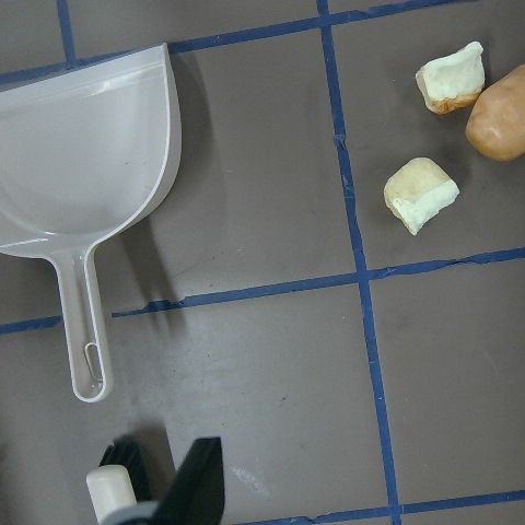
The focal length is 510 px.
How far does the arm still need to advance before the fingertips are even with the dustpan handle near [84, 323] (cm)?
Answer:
26.6
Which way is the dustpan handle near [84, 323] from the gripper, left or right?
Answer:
left
